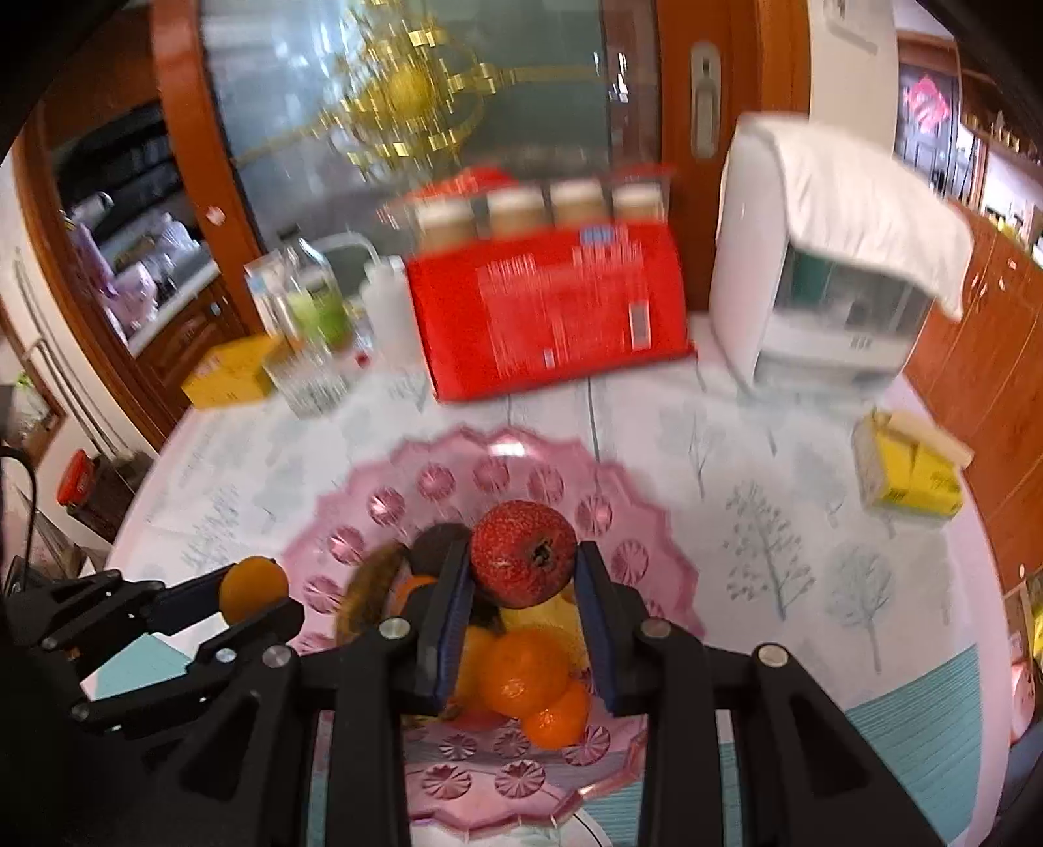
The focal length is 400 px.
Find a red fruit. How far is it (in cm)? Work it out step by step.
Location: (523, 552)
Edge pixels: (523, 500), (523, 608)
Size in the image = 608 - 500 = 108 px
Actual size ≈ 3.1 cm
Distance from the camera = focal length · actual size / size in the image = 400 · 3.1 / 108 = 11.5 cm
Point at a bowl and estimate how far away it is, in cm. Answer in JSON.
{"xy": [521, 457], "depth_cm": 29.7}
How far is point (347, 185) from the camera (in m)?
0.43
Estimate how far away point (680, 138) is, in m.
0.34
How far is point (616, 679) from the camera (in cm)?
6.8
